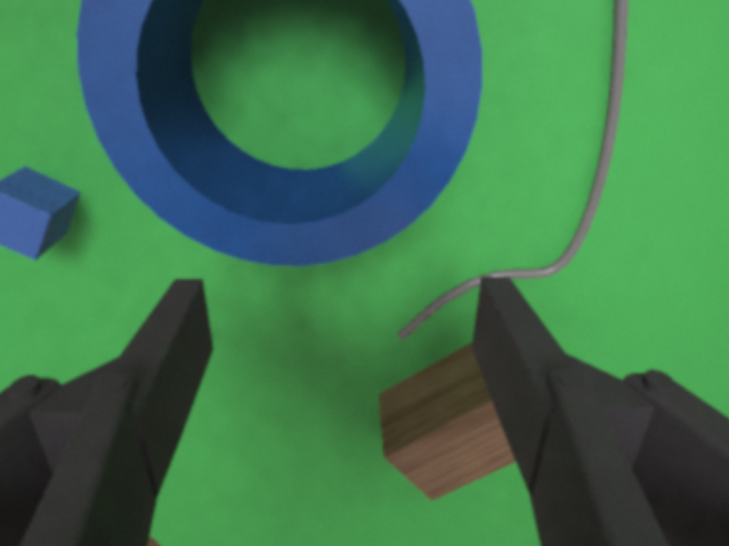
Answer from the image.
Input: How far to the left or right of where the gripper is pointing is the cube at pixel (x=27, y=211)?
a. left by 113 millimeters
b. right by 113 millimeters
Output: a
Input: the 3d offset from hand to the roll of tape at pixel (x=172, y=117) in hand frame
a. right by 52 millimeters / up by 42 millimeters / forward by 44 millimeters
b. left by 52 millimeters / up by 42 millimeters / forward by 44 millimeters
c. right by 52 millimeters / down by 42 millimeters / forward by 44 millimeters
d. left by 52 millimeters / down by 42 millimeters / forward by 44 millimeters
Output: b
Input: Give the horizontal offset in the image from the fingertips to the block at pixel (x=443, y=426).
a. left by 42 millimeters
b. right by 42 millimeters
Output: b
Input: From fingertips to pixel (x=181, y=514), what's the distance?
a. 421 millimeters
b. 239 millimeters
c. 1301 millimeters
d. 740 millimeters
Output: b
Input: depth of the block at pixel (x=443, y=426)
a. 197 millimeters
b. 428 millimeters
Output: a
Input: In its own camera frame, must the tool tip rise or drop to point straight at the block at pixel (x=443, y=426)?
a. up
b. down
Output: b
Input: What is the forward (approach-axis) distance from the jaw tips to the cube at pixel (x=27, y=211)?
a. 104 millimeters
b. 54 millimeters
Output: b
